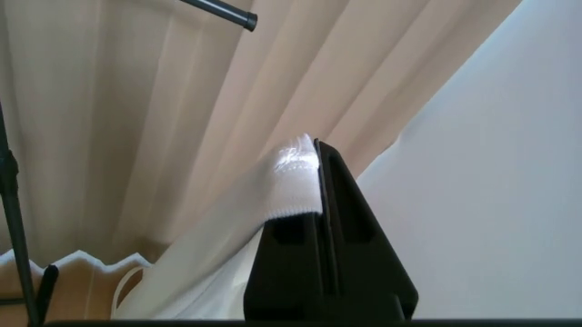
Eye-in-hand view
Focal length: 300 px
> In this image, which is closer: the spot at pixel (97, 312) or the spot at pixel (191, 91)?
the spot at pixel (191, 91)
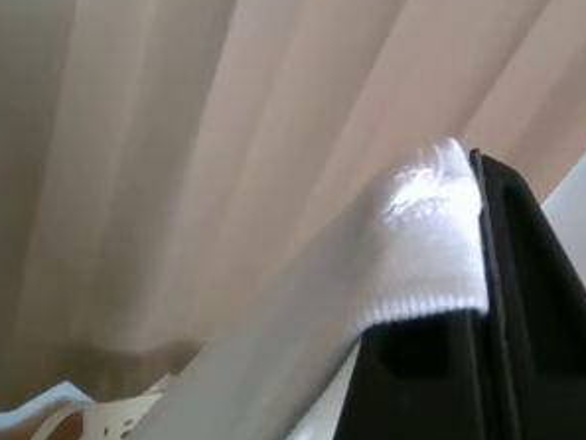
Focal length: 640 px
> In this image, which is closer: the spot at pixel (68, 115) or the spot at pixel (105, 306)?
the spot at pixel (68, 115)
